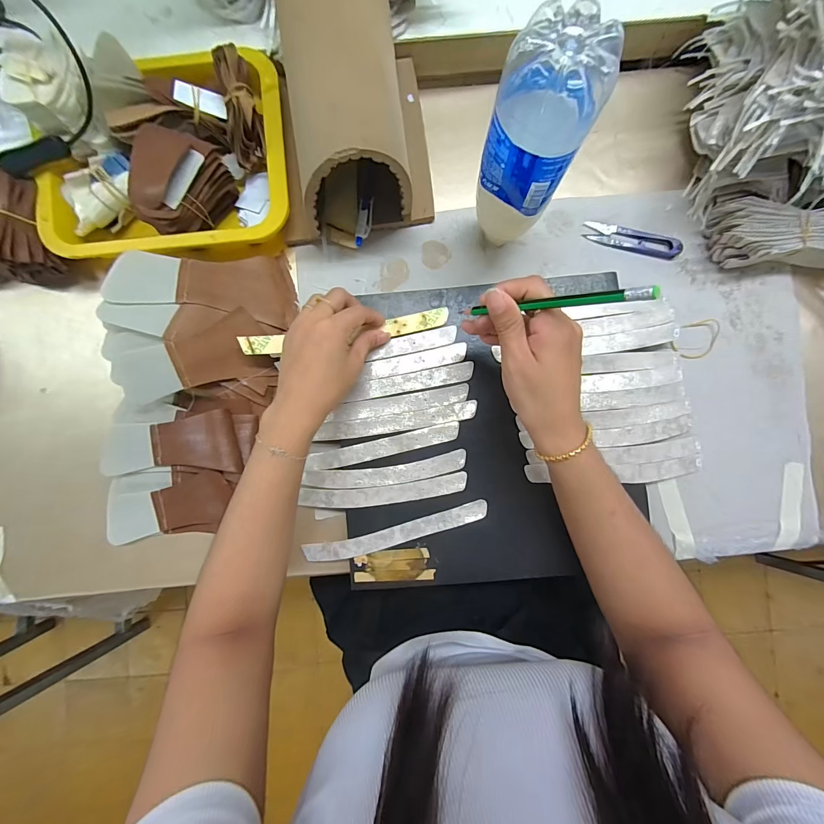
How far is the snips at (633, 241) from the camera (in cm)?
38.8
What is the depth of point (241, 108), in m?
0.349
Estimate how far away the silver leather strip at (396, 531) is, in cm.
36.7
